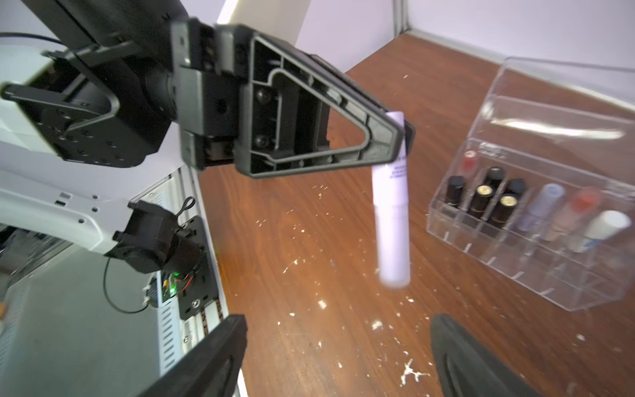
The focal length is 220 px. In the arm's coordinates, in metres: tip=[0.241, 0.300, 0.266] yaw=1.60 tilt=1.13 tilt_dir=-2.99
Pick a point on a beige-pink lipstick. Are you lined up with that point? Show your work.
Beige-pink lipstick: at (577, 213)
Going straight down, the gripper lands at: (374, 363)
Gap right in the picture: about 0.240 m
Gap up in the picture: about 0.120 m
Picture right, in the arm's axes = (cos(yaw), sin(yaw)) = (cos(1.60), sin(1.60)) = (-0.029, 1.000)
Picture up, in the arm's axes = (-sin(yaw), cos(yaw)) = (-1.000, -0.029)
Move = gap right * picture right + gap up * picture up = 0.240 * (-0.029, 1.000) + 0.120 * (-1.000, -0.029) = (-0.127, 0.237) m
Goal = tip + move = (0.241, 0.300) + (-0.127, 0.237) = (0.114, 0.537) m
Length of the move = sqrt((-0.127)^2 + 0.237^2) = 0.269 m
Lined up (within 0.02 m)? 0.269 >= 0.02, so no
